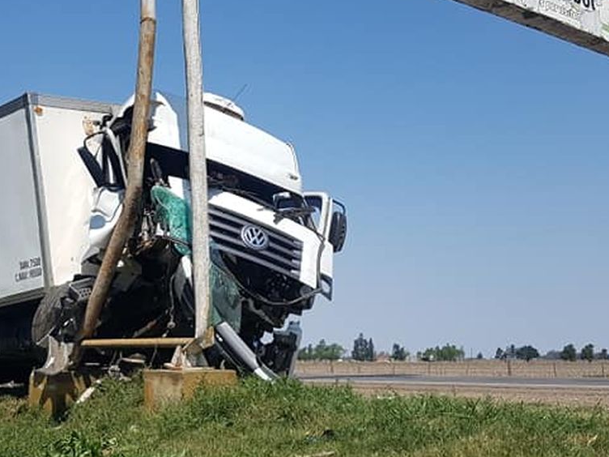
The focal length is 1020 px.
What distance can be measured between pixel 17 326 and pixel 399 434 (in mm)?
7927

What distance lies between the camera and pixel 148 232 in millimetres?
11233

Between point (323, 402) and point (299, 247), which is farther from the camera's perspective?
point (299, 247)

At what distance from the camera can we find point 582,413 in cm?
763

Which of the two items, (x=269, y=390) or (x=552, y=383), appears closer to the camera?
(x=269, y=390)

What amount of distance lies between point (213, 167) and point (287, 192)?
116cm

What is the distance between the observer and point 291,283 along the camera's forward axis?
39.3ft

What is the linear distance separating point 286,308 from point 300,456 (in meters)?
5.26

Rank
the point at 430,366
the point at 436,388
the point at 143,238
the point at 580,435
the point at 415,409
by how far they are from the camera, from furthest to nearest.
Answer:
1. the point at 430,366
2. the point at 436,388
3. the point at 143,238
4. the point at 415,409
5. the point at 580,435

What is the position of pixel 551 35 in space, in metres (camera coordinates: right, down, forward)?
(4.16, -3.27, 17.50)

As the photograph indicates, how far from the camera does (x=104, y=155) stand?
40.0 ft

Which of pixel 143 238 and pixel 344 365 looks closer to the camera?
pixel 143 238

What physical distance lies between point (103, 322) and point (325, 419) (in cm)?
486

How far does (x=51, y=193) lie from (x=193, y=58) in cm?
270

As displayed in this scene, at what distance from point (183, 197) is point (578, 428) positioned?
230 inches

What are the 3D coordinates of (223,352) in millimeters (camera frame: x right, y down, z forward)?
(-841, 1271, 10534)

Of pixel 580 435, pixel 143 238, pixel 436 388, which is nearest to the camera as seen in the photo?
pixel 580 435

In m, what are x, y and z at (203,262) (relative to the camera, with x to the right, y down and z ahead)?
(-1.02, 0.34, 10.33)

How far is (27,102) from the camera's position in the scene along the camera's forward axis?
12230mm

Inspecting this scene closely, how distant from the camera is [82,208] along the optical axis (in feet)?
40.4

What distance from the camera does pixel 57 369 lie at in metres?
11.1

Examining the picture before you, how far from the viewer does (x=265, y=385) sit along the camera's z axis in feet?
30.0

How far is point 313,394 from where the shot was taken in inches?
349
